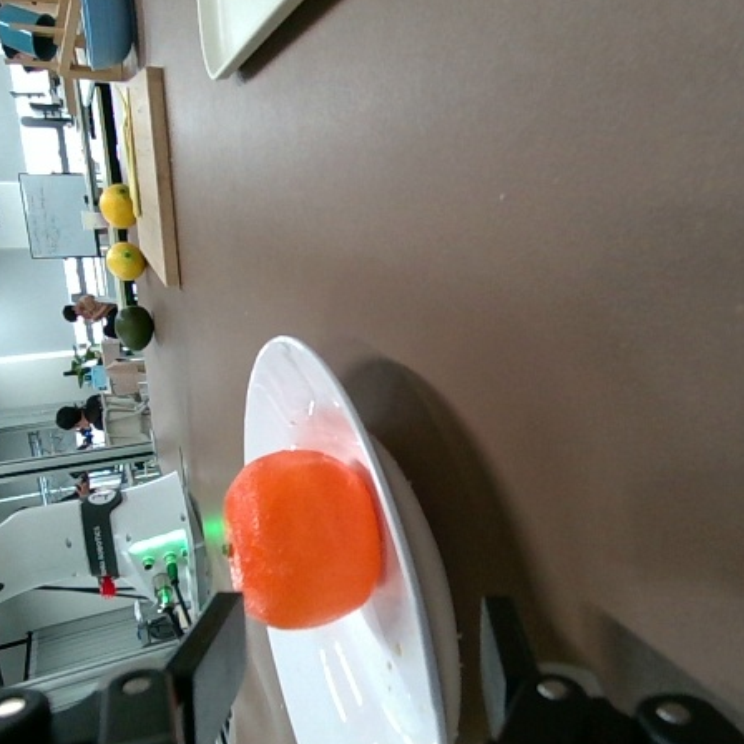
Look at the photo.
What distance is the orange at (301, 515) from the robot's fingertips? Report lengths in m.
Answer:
0.089 m
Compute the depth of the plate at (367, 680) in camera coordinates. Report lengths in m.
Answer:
0.298 m
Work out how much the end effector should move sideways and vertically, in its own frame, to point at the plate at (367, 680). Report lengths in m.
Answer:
left: 0.007 m and down: 0.089 m
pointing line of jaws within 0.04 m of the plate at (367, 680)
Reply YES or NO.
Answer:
NO
